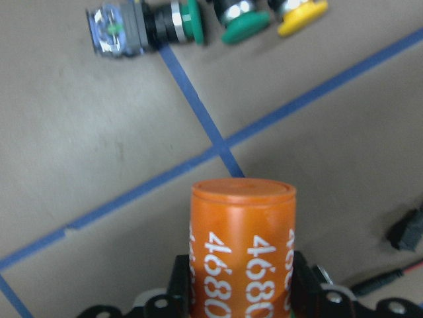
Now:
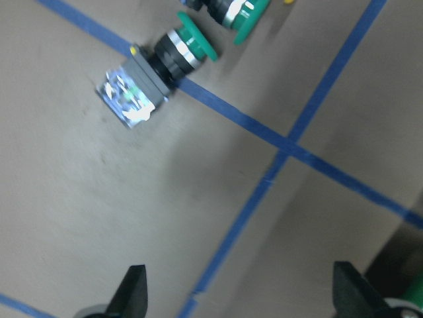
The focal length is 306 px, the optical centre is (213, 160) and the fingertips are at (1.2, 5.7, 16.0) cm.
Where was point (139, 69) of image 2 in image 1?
[132, 15]
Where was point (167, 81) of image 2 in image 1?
[150, 37]
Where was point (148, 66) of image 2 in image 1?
[141, 16]
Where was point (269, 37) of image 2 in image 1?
[253, 54]
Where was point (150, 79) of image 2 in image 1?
[137, 26]
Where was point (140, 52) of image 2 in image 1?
[142, 3]
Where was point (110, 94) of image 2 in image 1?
[97, 20]
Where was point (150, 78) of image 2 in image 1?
[137, 25]
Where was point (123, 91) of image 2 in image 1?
[109, 24]
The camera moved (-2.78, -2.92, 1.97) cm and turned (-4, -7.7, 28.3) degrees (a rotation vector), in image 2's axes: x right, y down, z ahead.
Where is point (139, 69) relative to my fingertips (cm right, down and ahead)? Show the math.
Same point in image 1: (132, 15)
Lens distortion: small
Corrected for the turn = (132, 15) rotated by (4, 7.7, -28.3) degrees = (109, 41)
Disparity in x = 109 - 139 = -30 px
Pixels from centre = 109 - 213 = -104 px
Depth = (focal length * move right - pixels from centre * move ahead) / disparity = (306 * (-2.78) - (-104) * 1.97) / (-30) = (-850.68 - (-204.88)) / (-30) = -645.8 / (-30) = 21.5 cm
Right of the camera = (x - centre x) * depth / focal length = (139 - 213) * 21.5 / 306 = -5.2 cm
Down from the camera = (y - centre y) * depth / focal length = (69 - 160) * 21.5 / 306 = -6.4 cm
Offset = (right, down, depth) - fingertips = (-5.2, -6.4, 21.5) - (1.2, 5.7, 16.0) = (-6.4, -12.1, 5.5) cm
Would the fingertips close on that exact spot? no
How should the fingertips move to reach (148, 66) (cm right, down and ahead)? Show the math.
Same point in image 1: (141, 16)
Lens distortion: small
Corrected for the turn = (141, 16) rotated by (4, 7.7, -28.3) degrees = (116, 38)
Disparity in x = 116 - 148 = -32 px
Pixels from centre = 116 - 213 = -97 px
Depth = (focal length * move right - pixels from centre * move ahead) / disparity = (306 * (-2.78) - (-97) * 1.97) / (-32) = (-850.68 - (-191.09)) / (-32) = -659.59 / (-32) = 20.6 cm
Right of the camera = (x - centre x) * depth / focal length = (148 - 213) * 20.6 / 306 = -4.4 cm
Down from the camera = (y - centre y) * depth / focal length = (66 - 160) * 20.6 / 306 = -6.3 cm
Offset = (right, down, depth) - fingertips = (-4.4, -6.3, 20.6) - (1.2, 5.7, 16.0) = (-5.6, -12.0, 4.6) cm
Would the fingertips close on that exact spot? no
